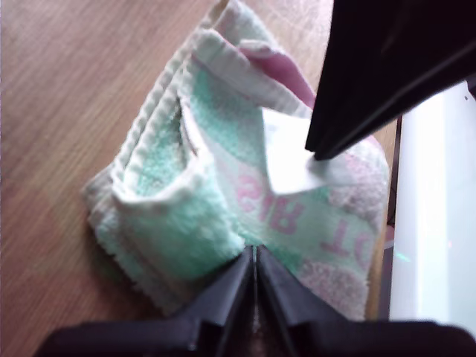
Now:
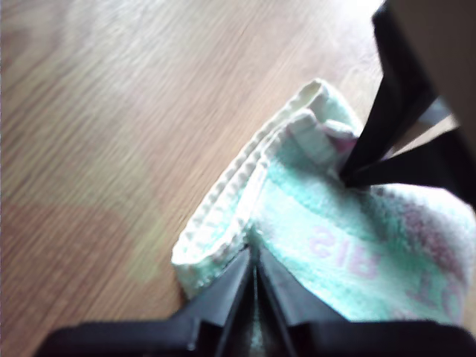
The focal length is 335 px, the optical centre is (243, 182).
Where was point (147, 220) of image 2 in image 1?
[29, 165]
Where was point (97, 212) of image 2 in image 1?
out of view
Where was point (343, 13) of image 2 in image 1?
out of view
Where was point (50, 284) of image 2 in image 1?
out of view
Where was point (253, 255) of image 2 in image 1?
on the gripper
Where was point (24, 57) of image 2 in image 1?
out of view
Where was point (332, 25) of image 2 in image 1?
out of view
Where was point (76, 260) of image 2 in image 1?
out of view
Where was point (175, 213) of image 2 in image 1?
[65, 157]
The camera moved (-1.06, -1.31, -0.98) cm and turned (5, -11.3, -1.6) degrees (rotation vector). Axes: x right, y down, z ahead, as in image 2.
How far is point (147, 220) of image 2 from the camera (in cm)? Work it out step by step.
Match in image 1: (29, 165)
Lens distortion: small
With the camera's turn undone = (29, 165) rotated by (-5, 11.3, 1.6) degrees = (113, 190)
Shift in x = 113 - 147 = -34 px
Pixels from centre = 113 - 243 = -130 px
Depth = (focal length × move right - pixels from centre × move ahead) / shift = (335 × (-1.06) - (-130) × (-0.98)) / (-34) = (-355.1 - 127.4) / (-34) = -482.5 / (-34) = 14.2 cm
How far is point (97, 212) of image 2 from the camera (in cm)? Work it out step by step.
Match in image 1: out of view, so can't triangulate
Estimated depth ≈ 14.1 cm
